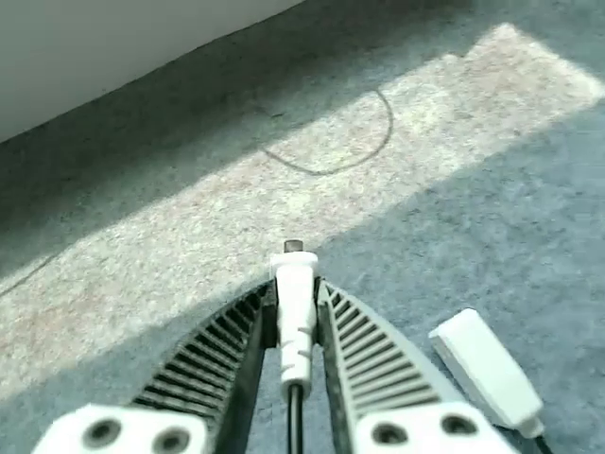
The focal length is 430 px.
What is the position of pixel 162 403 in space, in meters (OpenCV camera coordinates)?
(-0.027, 0.034, 0.081)

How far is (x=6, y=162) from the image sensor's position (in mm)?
394

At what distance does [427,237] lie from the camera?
28.0cm

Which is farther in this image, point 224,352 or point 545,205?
point 545,205

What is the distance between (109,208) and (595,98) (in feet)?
1.258

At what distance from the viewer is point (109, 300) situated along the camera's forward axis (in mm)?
294

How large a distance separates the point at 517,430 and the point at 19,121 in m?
0.419

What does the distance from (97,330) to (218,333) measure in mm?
217

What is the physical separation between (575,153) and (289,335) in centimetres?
27.7

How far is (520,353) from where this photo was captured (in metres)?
0.231

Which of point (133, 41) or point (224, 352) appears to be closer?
point (224, 352)

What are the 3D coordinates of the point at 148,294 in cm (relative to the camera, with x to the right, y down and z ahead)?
(-10.4, 4.7, 29.1)

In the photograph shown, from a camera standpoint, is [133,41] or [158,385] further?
[133,41]

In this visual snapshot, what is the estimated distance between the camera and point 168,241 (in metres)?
0.313

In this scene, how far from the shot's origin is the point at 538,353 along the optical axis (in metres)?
0.230

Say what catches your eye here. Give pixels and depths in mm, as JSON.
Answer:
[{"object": "white outlet socket", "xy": [487, 379], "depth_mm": 203}, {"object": "white two-prong plug", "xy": [295, 306], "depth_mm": 122}]

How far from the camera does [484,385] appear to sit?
7.96 inches

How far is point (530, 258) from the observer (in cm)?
26.1
